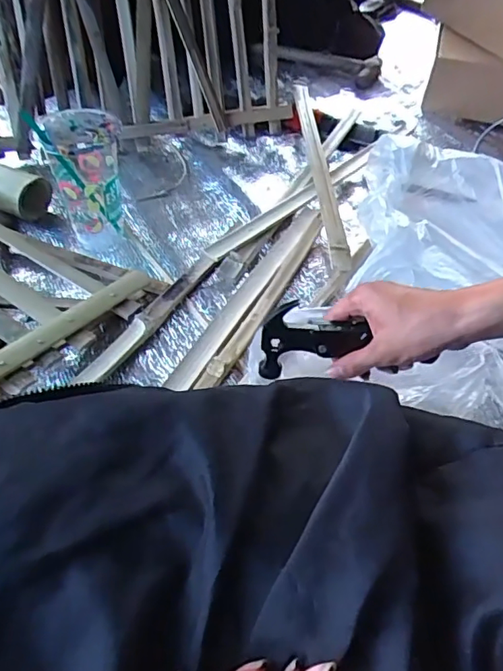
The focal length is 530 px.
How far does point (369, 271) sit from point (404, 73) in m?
0.716

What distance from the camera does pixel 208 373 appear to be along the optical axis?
52.8cm

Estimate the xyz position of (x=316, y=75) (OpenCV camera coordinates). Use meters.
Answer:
(0.132, -0.526, 1.070)

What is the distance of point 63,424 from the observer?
28.2cm

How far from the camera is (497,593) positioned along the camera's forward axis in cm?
23.2

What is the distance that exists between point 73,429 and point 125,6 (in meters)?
0.710

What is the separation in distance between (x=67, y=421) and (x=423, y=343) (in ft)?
0.903

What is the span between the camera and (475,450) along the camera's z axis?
28.6cm

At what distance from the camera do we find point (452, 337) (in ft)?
1.361

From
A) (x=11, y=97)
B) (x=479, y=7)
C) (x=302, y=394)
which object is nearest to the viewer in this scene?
(x=302, y=394)

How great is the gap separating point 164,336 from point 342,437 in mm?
312

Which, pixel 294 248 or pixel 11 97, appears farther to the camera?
pixel 11 97

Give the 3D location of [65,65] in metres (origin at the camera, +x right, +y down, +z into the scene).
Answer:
(-0.271, -0.393, 0.771)

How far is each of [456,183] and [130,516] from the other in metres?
0.640

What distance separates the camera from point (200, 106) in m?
0.842

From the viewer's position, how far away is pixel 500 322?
0.405 metres

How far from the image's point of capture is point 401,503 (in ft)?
0.814

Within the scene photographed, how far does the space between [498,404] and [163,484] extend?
38.4 centimetres

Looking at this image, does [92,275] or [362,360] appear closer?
[362,360]

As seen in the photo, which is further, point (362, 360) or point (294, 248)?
point (294, 248)

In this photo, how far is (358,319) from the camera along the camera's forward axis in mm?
473

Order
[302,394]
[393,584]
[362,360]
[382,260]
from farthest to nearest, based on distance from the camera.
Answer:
1. [382,260]
2. [362,360]
3. [302,394]
4. [393,584]

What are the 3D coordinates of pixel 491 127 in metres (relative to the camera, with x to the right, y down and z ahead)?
(0.433, -0.374, 0.952)
